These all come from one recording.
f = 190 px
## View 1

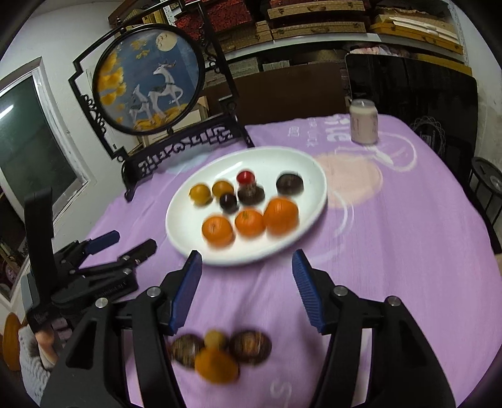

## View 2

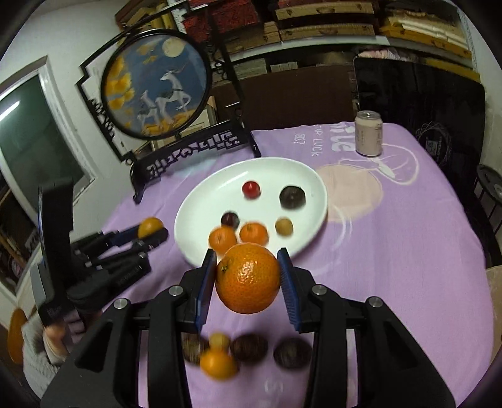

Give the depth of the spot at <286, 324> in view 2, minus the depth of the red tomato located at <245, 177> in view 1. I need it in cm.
-13.8 cm
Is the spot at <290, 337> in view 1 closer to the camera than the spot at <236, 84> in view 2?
yes
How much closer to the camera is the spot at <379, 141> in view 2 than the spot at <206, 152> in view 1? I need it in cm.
21.2 cm
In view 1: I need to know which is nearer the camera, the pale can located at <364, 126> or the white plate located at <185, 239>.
the white plate
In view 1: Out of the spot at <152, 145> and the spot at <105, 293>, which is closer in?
the spot at <105, 293>
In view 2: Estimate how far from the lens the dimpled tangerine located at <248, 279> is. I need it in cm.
~10.1 cm
